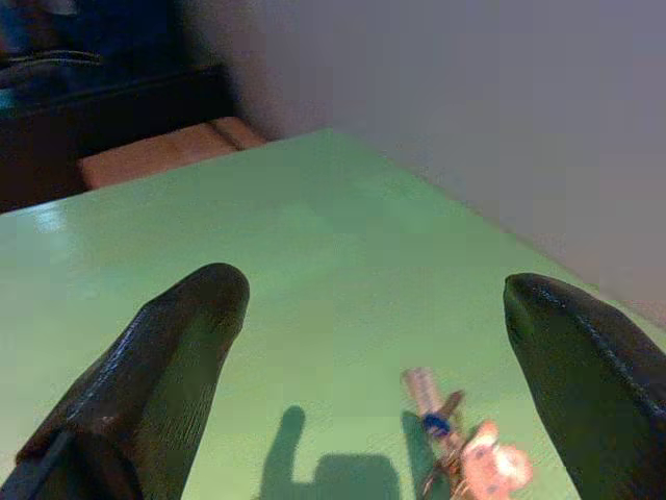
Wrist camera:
Depth to the point at pixel (458, 454), please. I need it in millimetres. Return JSON.
=> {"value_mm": 249}
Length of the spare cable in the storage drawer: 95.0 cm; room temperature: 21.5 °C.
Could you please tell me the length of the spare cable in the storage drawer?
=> The spare cable is 95.0 cm long.
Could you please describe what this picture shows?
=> Two dark gripper fingers reach over a green tabletop beside a pale wall, with a small pinkish figure-like trinket lying near the bottom of the view.
From where this photo was taken, how far away is the spot at pixel (577, 342)? I need it in millimetres. Return JSON.
=> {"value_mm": 72}
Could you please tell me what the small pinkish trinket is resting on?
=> On the green tabletop.
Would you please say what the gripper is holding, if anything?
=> Nothing; it is open and empty.
Estimate how far from the lens the spot at pixel (133, 88) is. I need it in millimetres. Return JSON.
=> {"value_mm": 809}
